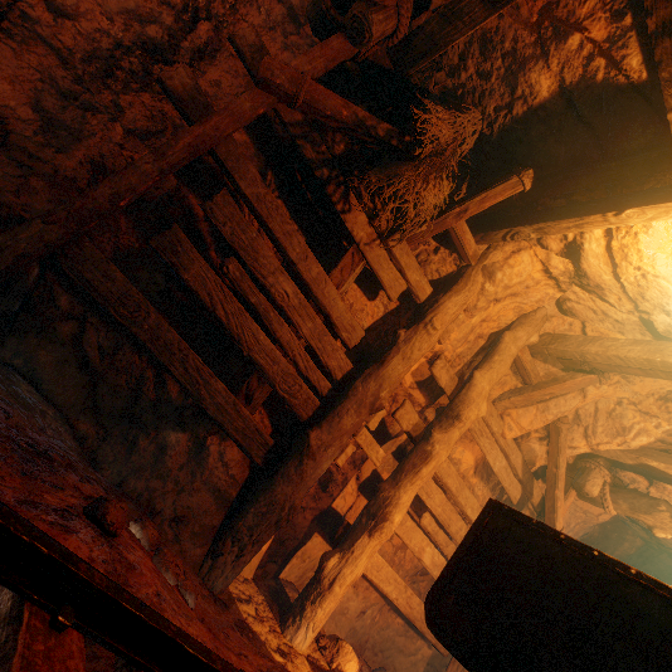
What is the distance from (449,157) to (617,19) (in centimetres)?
142

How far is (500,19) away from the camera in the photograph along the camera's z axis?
3311mm

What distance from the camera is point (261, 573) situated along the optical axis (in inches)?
161

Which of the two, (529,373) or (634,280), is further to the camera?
(529,373)

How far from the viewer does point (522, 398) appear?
5201 millimetres

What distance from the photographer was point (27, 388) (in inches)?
117

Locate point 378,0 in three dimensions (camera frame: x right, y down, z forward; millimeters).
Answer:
(325, -2585, 3049)

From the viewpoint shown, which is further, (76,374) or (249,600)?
(249,600)

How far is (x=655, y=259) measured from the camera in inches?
142

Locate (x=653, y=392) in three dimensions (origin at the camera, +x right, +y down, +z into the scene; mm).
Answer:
(3866, 678, 4876)

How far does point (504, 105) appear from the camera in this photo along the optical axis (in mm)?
3723

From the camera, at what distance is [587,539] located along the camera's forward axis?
7248mm

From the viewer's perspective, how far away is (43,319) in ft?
10.2

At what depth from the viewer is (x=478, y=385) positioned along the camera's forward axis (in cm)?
463

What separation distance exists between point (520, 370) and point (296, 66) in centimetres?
427

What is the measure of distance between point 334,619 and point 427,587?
5.26 feet

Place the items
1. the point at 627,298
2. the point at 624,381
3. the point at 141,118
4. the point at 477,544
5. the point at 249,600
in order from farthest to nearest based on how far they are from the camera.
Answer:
the point at 624,381 > the point at 627,298 > the point at 249,600 > the point at 141,118 > the point at 477,544

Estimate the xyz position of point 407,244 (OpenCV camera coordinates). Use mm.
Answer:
(744, -957, 4186)

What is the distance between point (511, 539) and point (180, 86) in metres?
3.67

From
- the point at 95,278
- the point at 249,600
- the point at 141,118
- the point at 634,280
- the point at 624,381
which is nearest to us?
the point at 95,278

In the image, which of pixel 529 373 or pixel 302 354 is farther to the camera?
pixel 529 373

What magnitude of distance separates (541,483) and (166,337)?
6.24 metres

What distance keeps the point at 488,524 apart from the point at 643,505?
4.51 metres
